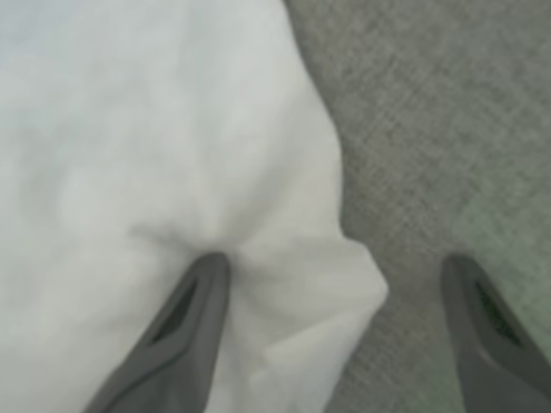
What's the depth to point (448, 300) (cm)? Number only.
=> 8.8
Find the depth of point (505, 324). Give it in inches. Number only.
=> 3.2
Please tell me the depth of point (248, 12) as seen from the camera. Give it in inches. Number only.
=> 3.2
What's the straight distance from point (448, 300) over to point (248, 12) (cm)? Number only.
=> 5.5
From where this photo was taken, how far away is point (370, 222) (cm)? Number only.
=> 9.0
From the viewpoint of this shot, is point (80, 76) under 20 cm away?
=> yes
